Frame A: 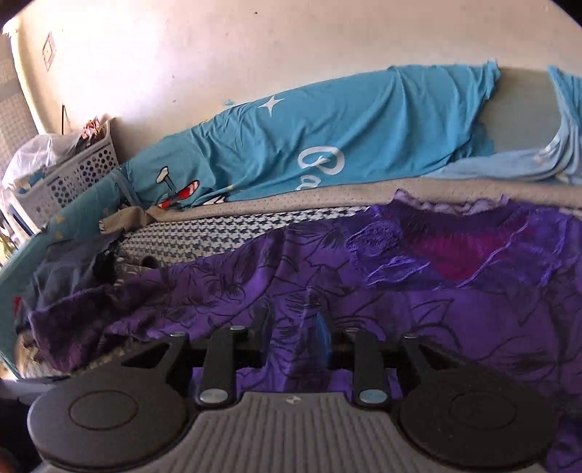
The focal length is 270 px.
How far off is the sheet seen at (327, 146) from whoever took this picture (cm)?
It's about 37.7 centimetres away.
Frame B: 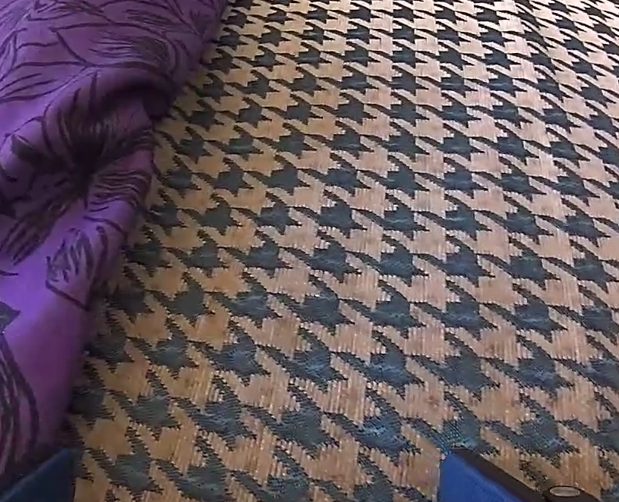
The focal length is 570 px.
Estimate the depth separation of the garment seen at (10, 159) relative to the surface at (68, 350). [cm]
Looks like 3.1 centimetres.
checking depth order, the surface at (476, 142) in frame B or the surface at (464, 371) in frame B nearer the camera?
I'd say the surface at (464, 371) in frame B.
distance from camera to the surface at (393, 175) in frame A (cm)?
Approximately 34.2 centimetres.
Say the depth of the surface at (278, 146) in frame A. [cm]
It's about 40.6 centimetres away.
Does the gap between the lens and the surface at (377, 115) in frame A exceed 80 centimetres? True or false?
false
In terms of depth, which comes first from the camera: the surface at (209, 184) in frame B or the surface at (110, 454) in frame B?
Going with the surface at (110, 454) in frame B.
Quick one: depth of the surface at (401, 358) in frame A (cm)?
Roughly 8.0 centimetres from the viewpoint.
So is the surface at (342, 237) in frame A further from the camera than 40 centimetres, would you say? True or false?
false
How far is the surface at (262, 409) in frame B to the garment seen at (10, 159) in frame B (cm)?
Just about 13.5 centimetres.
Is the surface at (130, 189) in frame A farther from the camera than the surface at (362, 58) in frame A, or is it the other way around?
That would be the surface at (130, 189) in frame A.
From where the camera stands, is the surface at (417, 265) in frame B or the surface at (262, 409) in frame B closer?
Closer: the surface at (262, 409) in frame B
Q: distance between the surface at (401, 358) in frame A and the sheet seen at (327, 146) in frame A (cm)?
roughly 35.4 centimetres
